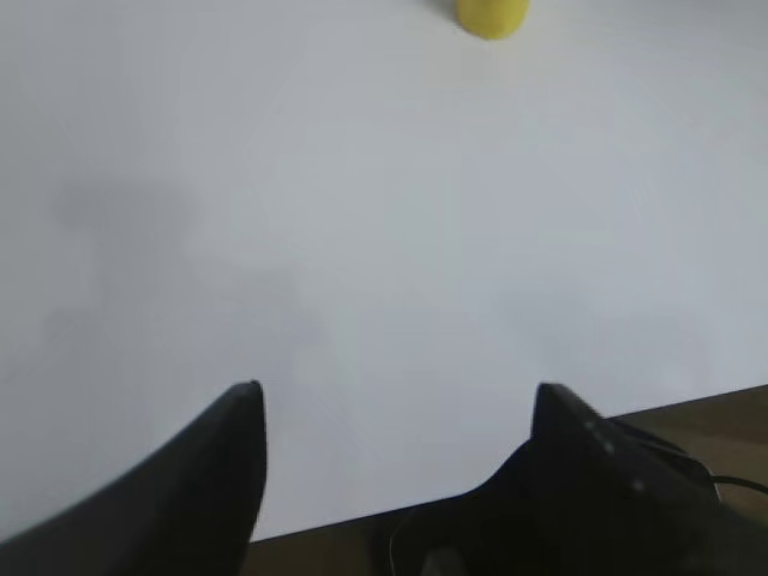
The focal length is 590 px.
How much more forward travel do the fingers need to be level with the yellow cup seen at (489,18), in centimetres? Roughly 30.6 cm ahead of the tips.
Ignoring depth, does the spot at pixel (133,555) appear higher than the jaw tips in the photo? No.
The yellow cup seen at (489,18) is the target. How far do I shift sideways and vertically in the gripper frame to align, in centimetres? It's 6.1 cm right and 8.8 cm up in the gripper's frame.
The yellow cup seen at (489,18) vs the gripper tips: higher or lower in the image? In the image, the yellow cup seen at (489,18) appears higher than the gripper tips.
